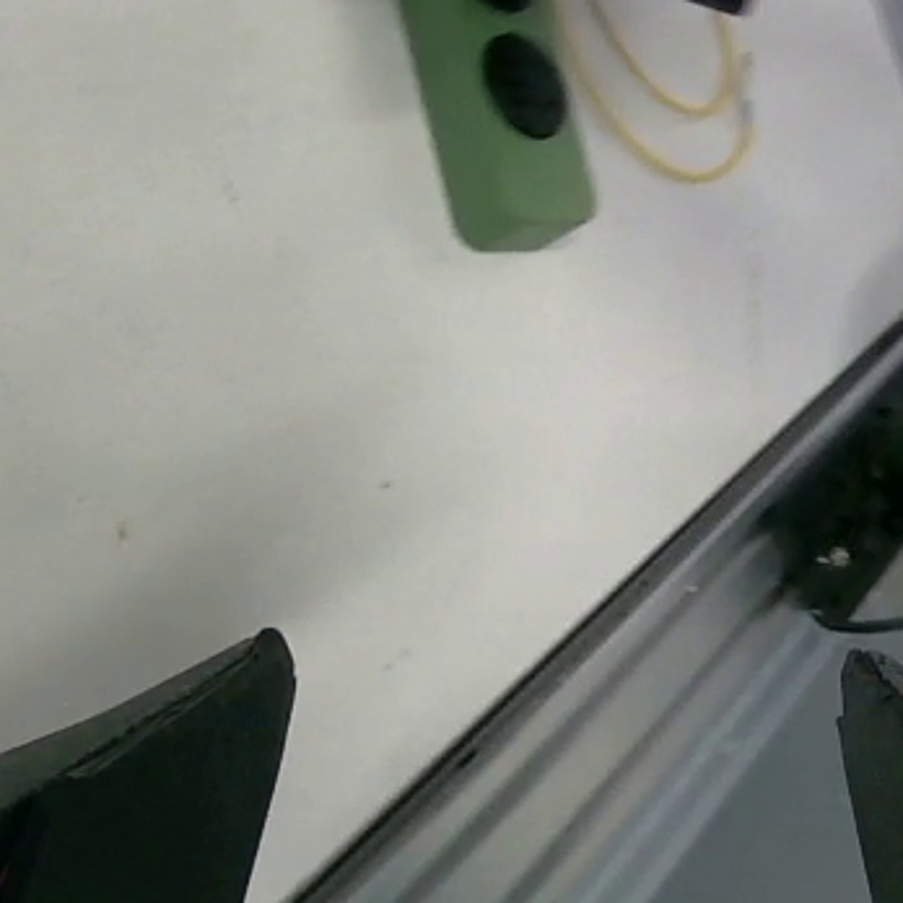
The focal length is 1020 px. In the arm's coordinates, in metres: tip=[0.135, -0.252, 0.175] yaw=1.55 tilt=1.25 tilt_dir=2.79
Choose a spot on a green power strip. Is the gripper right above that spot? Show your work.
Green power strip: at (470, 1)
Spot straight below the gripper: (139, 710)
Gap right in the image ≈ 0.067 m
Gap up in the image ≈ 0.237 m
Image right, in the arm's axes = (cos(yaw), sin(yaw)) = (cos(1.55), sin(1.55)) = (0.021, 1.000)
Image up, in the arm's axes = (-sin(yaw), cos(yaw)) = (-1.000, 0.021)
Move = gap right · image right + gap up · image up = 0.067 · (0.021, 1.000) + 0.237 · (-1.000, 0.021) = (-0.236, 0.072) m
Target = tip + move = (0.135, -0.252) + (-0.236, 0.072) = (-0.101, -0.180) m
Distance to move = √((-0.236)² + 0.072²) = 0.247 m
Lined up (within 0.02 m)? 0.247 ≥ 0.02, so no
